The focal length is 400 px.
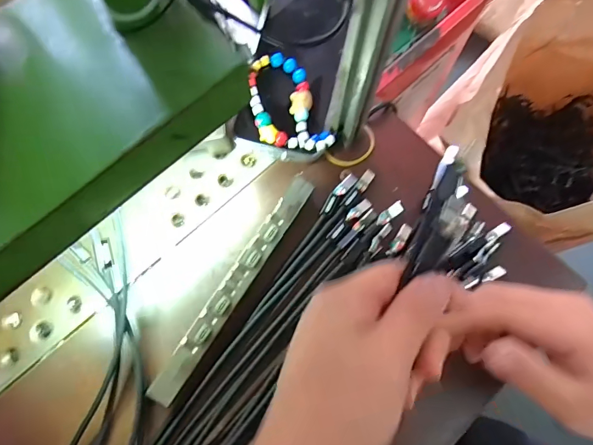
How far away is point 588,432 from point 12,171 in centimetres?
34.5

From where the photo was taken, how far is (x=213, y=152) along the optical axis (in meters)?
0.318

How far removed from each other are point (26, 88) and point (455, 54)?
18.51 inches

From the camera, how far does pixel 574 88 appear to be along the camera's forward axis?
757 mm

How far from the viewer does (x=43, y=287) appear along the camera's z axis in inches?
11.40

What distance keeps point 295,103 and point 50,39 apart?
0.543 feet

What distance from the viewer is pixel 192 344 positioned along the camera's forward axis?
264 mm

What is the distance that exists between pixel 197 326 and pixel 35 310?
4.96 inches

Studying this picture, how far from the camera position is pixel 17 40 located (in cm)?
21.0

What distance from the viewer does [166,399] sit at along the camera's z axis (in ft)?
0.837

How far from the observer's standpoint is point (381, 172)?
0.318m

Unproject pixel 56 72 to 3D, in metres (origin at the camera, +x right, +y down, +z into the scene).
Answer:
(-0.143, -0.090, 0.233)

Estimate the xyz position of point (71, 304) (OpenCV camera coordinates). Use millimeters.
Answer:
(-165, 60, 290)

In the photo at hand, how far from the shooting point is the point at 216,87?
193 mm

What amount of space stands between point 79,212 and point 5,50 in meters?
0.103

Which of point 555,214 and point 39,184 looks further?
point 555,214

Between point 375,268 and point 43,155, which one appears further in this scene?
point 43,155

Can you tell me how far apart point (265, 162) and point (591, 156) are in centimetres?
68.3

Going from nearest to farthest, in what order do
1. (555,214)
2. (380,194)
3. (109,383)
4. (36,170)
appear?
(36,170)
(109,383)
(380,194)
(555,214)

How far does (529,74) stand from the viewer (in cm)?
75.4

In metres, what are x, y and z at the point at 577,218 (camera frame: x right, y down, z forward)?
(0.345, -0.005, 0.494)

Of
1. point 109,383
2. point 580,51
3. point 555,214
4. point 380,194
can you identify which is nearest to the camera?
point 109,383

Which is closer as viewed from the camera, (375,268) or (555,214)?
(375,268)
